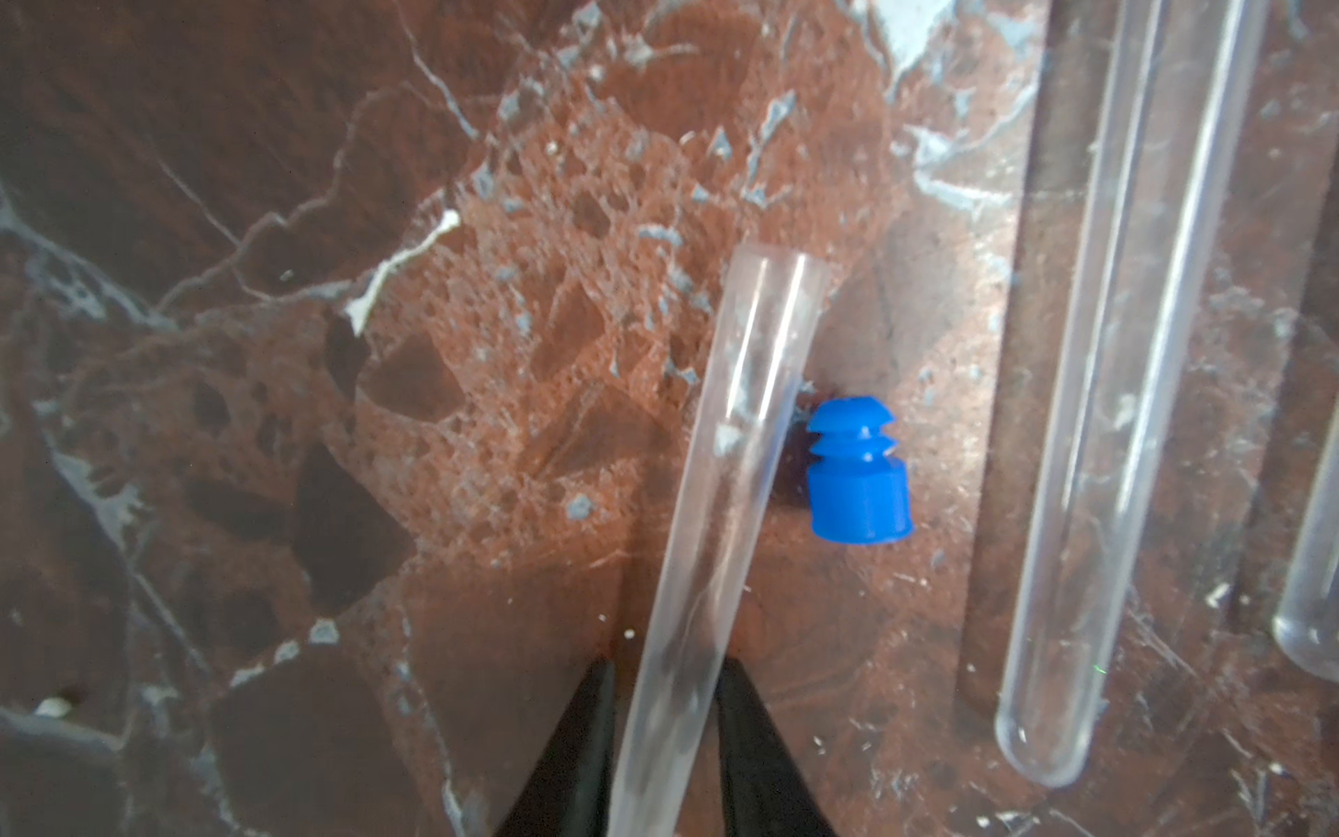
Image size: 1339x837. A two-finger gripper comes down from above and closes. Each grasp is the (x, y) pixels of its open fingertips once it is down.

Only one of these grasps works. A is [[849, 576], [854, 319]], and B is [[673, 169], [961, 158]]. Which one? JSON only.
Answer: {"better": "A", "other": "misses"}

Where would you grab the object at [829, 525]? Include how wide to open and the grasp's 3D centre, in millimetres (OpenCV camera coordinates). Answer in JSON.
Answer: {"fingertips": [[737, 463], [952, 447]], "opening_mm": 37, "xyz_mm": [31, 7, 82]}

